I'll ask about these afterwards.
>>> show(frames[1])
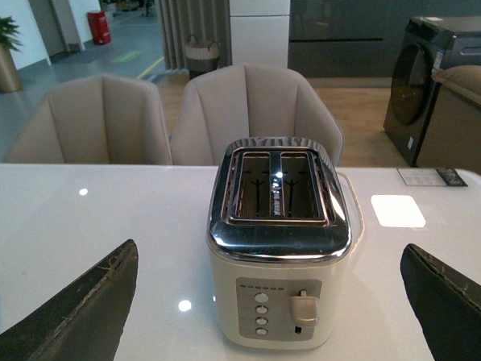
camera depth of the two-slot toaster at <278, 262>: 29.8 centimeters
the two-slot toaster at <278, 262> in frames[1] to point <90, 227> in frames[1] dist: 46.6 centimeters
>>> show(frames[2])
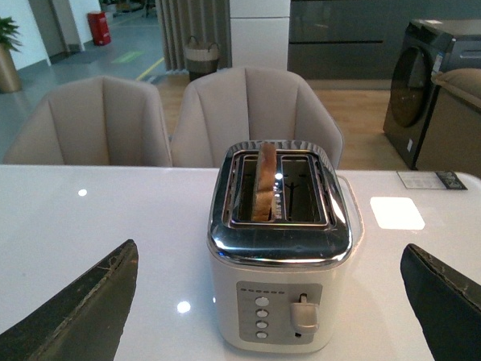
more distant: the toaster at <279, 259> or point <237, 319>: Point <237, 319>
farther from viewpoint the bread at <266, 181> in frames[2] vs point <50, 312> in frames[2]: The bread at <266, 181> in frames[2]
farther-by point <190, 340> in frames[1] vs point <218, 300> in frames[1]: 6.4 centimeters
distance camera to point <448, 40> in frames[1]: 173.2 centimeters
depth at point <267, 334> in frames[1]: 36.1 centimeters
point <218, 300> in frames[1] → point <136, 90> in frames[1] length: 71.2 centimeters
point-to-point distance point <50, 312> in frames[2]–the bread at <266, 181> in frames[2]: 30.4 centimeters
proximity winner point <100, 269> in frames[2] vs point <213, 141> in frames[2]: Point <100, 269> in frames[2]
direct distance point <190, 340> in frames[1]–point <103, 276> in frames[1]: 39.1 centimeters
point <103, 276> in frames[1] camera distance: 8.0 centimeters
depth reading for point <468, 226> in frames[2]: 60.5 centimeters
